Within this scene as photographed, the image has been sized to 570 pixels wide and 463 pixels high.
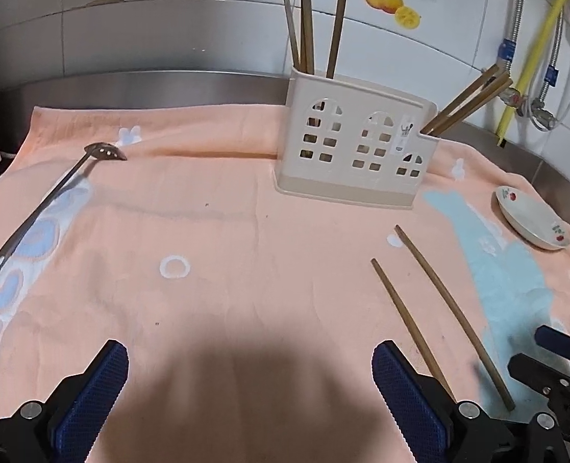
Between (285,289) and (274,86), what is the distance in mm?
293

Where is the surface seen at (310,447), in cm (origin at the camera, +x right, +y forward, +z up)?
(1.8, 15.2, -12.5)

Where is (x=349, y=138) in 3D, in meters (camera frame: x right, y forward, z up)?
(0.072, 0.332, 0.102)

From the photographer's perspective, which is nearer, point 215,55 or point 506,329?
point 506,329

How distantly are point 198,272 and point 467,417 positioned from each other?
218 millimetres

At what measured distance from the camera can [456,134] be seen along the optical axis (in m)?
0.491

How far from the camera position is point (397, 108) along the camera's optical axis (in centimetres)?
31.1

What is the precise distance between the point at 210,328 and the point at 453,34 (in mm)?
561

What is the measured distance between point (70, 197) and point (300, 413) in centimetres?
29.4

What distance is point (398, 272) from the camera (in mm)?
295

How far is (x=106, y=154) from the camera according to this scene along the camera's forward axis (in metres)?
0.331

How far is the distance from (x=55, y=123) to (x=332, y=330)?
0.448 metres

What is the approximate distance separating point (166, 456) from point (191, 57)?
45.0 centimetres

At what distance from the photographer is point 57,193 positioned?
0.269 m

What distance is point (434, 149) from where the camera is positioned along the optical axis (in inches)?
14.00

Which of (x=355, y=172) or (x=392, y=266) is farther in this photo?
(x=355, y=172)

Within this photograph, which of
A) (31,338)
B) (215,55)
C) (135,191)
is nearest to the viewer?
(31,338)

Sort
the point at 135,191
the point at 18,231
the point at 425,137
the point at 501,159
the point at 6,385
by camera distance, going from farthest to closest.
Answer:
the point at 501,159 > the point at 425,137 > the point at 135,191 > the point at 18,231 > the point at 6,385

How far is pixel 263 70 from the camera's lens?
0.411 meters

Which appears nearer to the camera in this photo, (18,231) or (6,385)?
(6,385)

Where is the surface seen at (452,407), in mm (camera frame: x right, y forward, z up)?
(48, 68, -47)

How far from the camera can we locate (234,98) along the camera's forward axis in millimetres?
404

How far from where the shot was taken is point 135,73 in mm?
353
